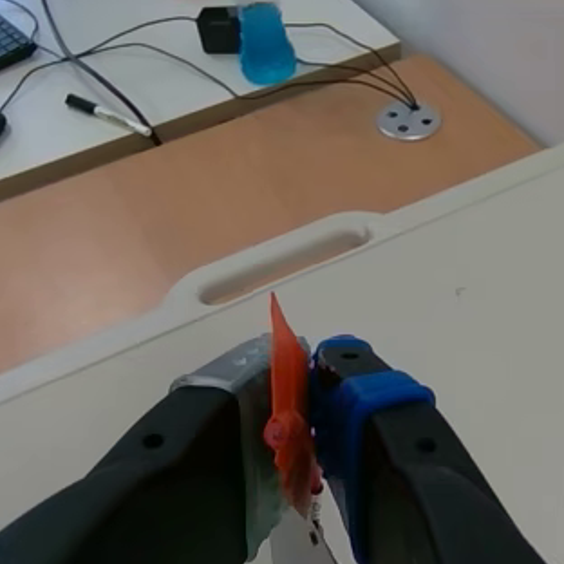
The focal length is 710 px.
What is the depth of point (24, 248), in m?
0.719
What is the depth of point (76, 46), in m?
0.936
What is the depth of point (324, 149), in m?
0.799
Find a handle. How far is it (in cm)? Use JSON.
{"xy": [338, 234], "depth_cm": 40.8}
